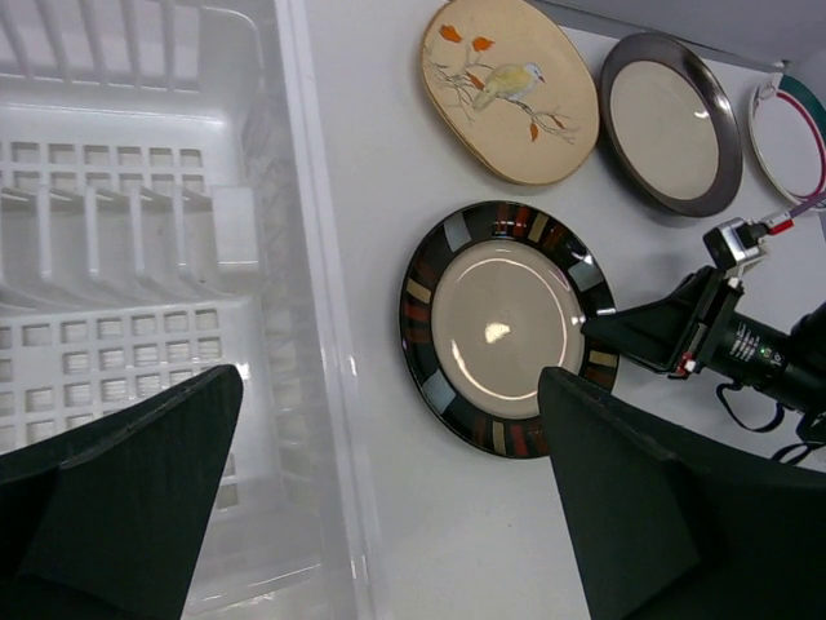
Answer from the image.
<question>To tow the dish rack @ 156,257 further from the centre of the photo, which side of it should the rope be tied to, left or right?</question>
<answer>Left.</answer>
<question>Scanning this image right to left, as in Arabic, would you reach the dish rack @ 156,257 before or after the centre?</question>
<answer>After.</answer>
